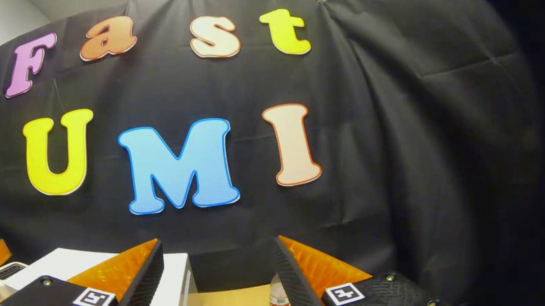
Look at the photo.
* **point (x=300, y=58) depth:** 0.776 m
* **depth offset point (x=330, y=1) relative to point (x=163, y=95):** 0.224 m
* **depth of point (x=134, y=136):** 0.562 m
